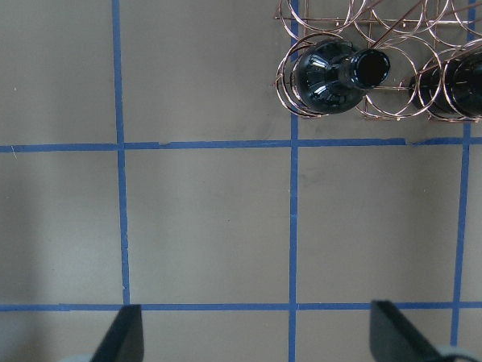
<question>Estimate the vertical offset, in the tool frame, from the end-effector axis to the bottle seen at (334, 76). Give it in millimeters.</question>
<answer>up by 123</answer>
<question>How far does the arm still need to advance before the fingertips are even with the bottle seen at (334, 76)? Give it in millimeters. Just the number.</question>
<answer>184</answer>
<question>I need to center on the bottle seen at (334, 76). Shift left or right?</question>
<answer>right</answer>
